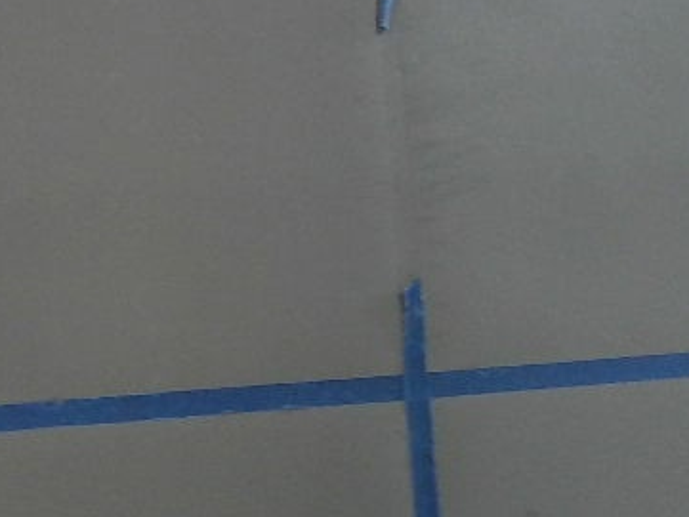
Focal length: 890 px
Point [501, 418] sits 34.5 cm from the camera.
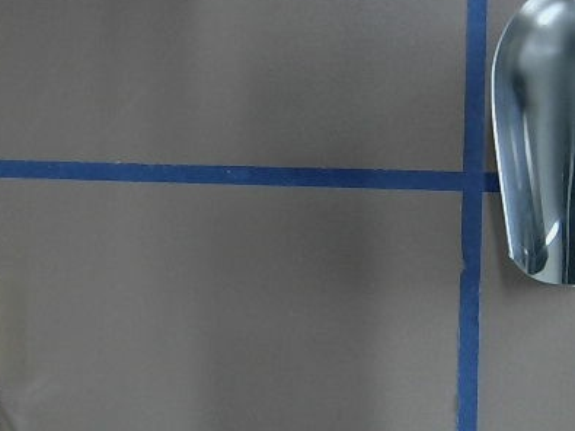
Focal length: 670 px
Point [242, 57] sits 36.0 cm from the camera.
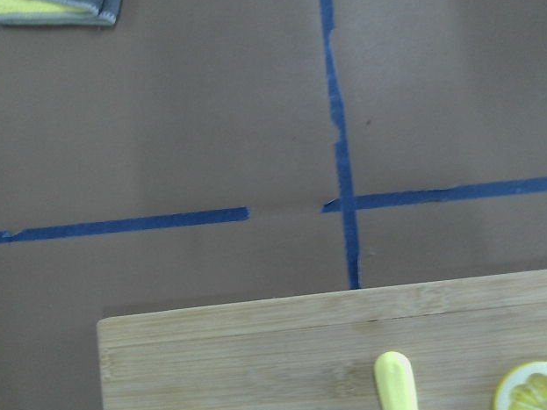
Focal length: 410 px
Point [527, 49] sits 28.4 cm from the camera.
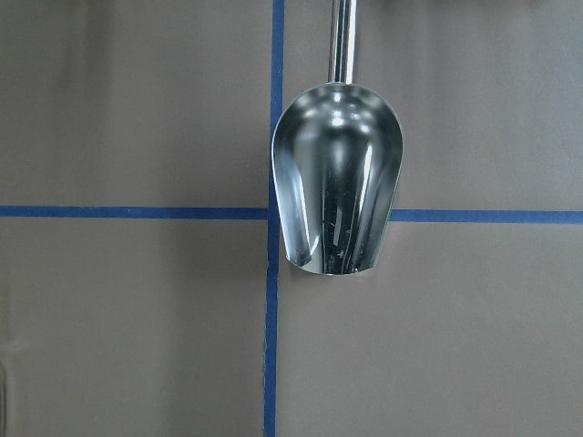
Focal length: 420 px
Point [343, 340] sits 34.8 cm from the camera.
